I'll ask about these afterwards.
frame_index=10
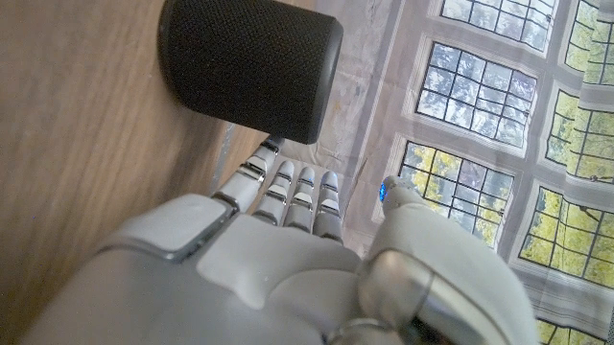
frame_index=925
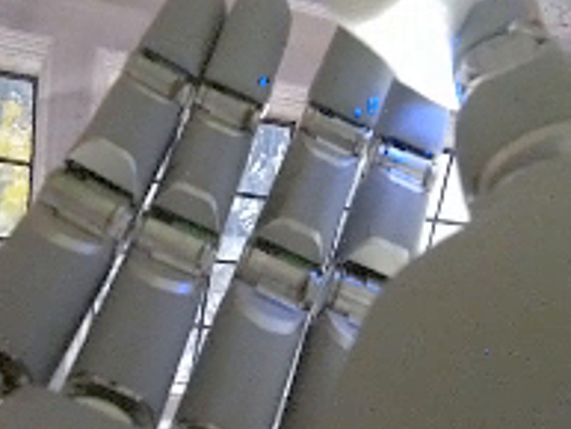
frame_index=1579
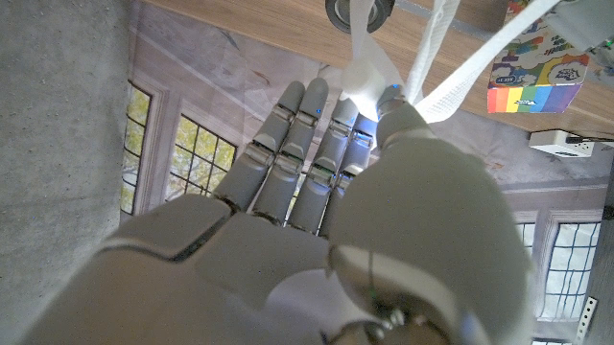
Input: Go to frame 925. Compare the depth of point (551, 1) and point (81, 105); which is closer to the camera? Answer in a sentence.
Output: In the depth comparison of point (551, 1) and point (81, 105), the closer one is point (81, 105).
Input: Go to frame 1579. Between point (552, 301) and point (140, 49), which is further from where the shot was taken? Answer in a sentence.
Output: Between point (140, 49) and point (552, 301), the more distant from the lens is point (552, 301).
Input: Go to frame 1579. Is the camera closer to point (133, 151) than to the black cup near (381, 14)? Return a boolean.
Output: False
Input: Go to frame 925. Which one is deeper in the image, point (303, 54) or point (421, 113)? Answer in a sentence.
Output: Of the pair point (421, 113) and point (303, 54), the one farther out is point (303, 54).
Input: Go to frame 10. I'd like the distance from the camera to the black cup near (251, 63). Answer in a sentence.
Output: From where the picture was taken, the black cup near (251, 63) is about 12.5 centimetres away.
